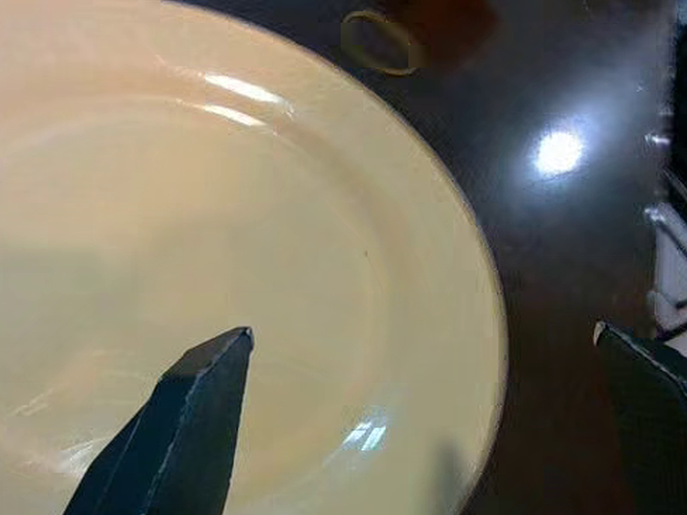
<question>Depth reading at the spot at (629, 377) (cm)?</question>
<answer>9.3 centimetres.</answer>
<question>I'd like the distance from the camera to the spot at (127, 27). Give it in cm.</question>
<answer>20.4 centimetres.</answer>
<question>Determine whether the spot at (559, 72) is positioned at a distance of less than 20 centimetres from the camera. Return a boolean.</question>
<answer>False</answer>
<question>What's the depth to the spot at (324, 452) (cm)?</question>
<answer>15.6 centimetres.</answer>
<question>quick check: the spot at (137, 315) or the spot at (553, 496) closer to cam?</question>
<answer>The spot at (137, 315).</answer>
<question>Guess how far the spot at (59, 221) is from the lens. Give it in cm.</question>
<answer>16.6 centimetres.</answer>
